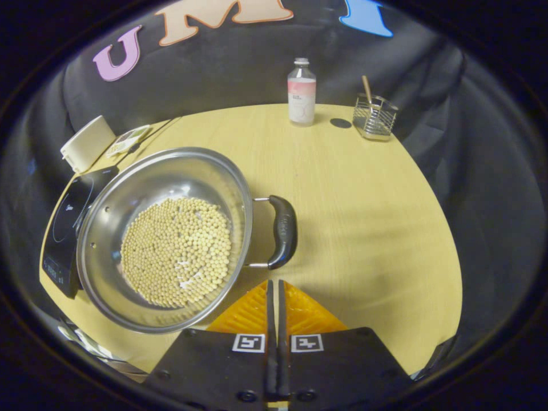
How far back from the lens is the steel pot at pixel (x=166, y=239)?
9.1 in
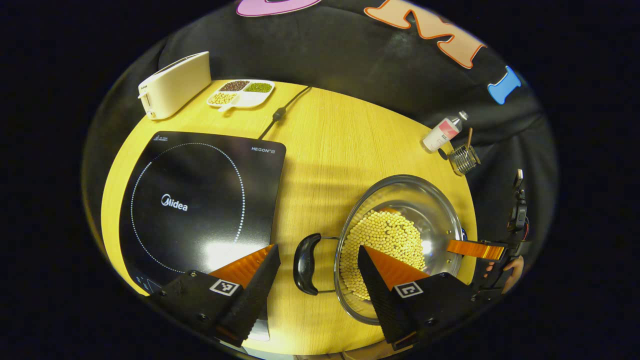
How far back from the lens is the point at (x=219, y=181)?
6.6 in
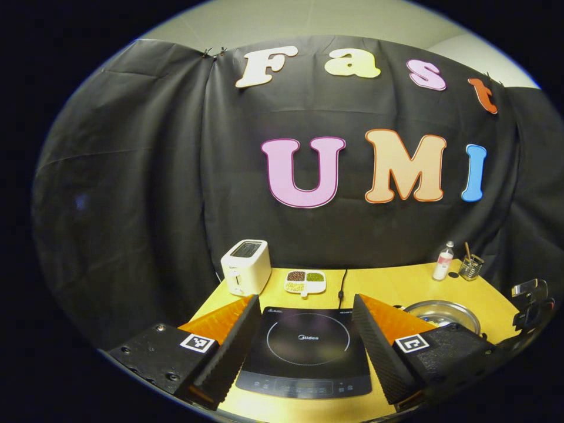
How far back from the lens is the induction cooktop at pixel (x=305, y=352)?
11.8 in
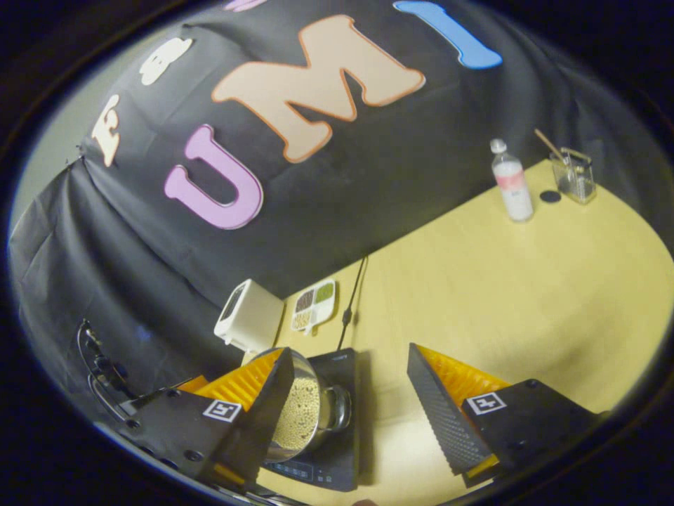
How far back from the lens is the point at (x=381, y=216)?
21.0 in
